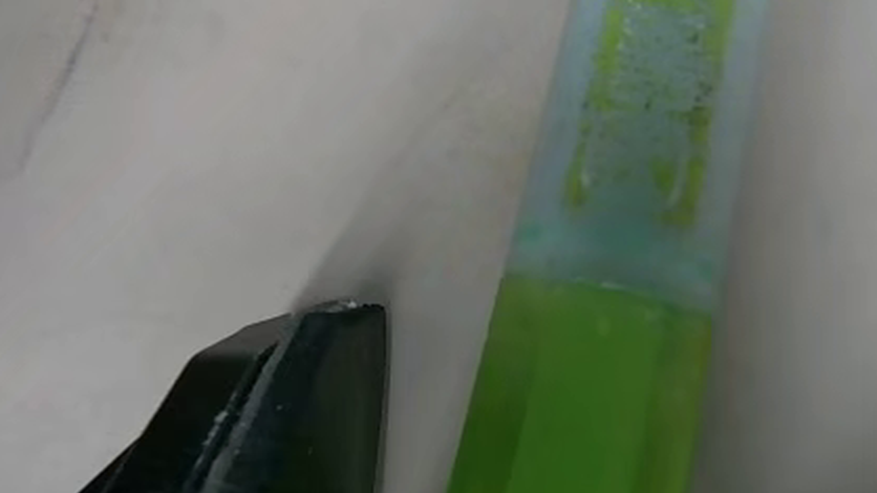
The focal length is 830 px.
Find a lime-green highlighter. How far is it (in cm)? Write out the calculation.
Location: (630, 217)
Edges: (532, 168), (732, 215)
Apparent size = sqrt((732 - 532)**2 + (215 - 168)**2) = 205 px
Real size ~ 2.4 cm
Distance = focal length * real size / apparent size = 830 * 2.4 / 205 = 9.7 cm
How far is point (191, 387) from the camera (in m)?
0.07
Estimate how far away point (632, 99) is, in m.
0.10
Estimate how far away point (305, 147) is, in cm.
10.3
